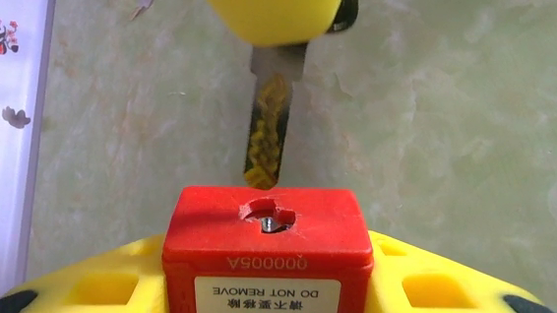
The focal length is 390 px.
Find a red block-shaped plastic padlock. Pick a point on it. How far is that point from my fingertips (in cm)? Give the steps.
Where the fingertips would meet: pixel (266, 229), depth: about 9.5 cm
Red block-shaped plastic padlock: pixel (265, 268), depth: about 6.8 cm
Forward = object depth - fingertip depth = 6.8 - 9.5 = -2.7 cm
Right of the fingertips: about 0.0 cm
Down from the fingertips: about -0.1 cm
Total distance = sqrt(forward^2 + right^2 + down^2) = sqrt((-2.7)^2 + 0.0^2 + (-0.1)^2) = 2.7 cm
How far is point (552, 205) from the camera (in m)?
0.212
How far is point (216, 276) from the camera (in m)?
0.069
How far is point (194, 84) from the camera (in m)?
0.412
